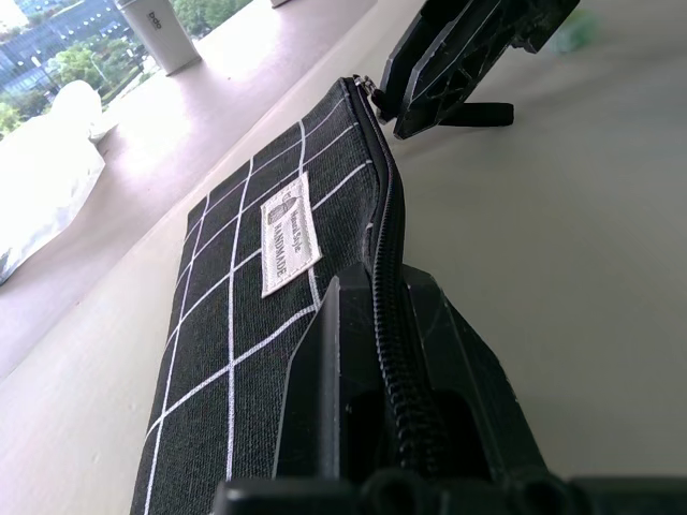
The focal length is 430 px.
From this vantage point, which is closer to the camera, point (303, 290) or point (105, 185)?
point (303, 290)

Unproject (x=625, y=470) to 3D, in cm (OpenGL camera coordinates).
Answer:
(6.7, -4.9, -9.7)

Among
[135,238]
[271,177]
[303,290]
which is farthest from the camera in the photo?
[135,238]

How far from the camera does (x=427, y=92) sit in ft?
0.583

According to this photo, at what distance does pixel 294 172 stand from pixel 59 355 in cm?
17.4

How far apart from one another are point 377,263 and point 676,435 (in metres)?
0.083

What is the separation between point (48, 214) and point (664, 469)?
1.365 feet

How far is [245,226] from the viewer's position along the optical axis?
0.574 ft

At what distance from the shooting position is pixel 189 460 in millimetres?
115

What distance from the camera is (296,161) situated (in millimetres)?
182

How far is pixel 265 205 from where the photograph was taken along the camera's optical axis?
0.175 m

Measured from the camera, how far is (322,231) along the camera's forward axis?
0.133 metres

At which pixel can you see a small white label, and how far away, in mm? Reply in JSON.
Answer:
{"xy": [287, 237], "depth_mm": 146}

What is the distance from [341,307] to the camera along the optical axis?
74mm

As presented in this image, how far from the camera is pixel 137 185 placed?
373 millimetres

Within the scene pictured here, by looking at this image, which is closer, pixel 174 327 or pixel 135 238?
pixel 174 327

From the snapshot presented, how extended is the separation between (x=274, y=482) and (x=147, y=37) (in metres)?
0.648

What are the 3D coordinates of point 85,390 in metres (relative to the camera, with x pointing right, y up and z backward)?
(-0.123, -0.063, -0.203)
